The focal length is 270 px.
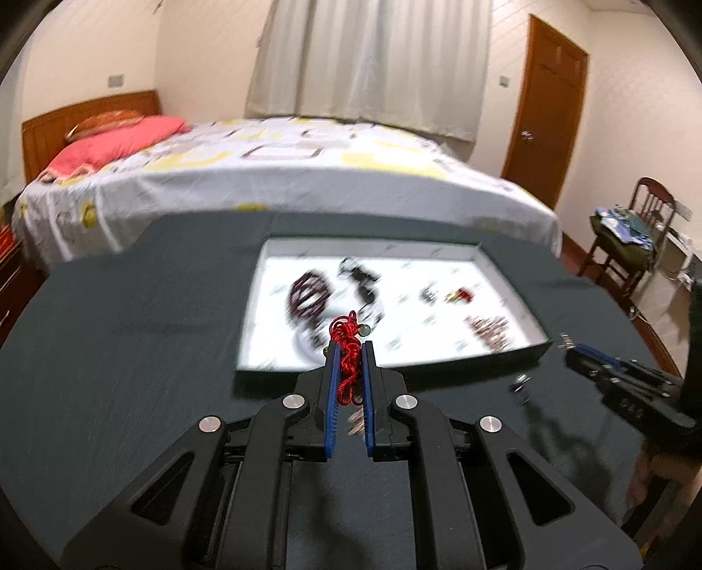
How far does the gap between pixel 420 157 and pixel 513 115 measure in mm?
1668

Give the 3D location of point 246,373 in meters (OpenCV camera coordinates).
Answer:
(-0.080, 0.069, 0.188)

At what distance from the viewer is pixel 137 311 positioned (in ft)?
0.81

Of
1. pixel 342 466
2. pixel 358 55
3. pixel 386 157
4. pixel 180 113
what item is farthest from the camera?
pixel 180 113

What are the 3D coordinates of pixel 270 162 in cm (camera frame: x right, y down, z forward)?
(-18.7, -28.1, 56.2)

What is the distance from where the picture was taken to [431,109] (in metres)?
1.54

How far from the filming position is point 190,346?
0.752 feet

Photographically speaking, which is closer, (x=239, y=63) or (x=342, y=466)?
(x=342, y=466)

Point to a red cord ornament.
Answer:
(345, 350)

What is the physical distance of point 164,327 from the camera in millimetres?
240

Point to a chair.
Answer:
(622, 251)

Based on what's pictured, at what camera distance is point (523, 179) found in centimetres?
193.0

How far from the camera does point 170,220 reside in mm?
467

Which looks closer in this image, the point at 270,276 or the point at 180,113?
the point at 270,276

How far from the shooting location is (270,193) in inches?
21.25

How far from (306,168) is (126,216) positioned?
0.50 meters

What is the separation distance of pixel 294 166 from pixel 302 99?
4.489 feet

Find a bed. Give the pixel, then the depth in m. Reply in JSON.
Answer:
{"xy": [307, 170], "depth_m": 0.533}

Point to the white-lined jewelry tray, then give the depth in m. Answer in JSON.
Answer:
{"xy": [431, 336], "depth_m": 0.279}

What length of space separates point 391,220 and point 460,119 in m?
1.66

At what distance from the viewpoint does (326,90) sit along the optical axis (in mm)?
1454

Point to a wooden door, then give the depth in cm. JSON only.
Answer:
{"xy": [548, 109], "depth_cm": 149.6}
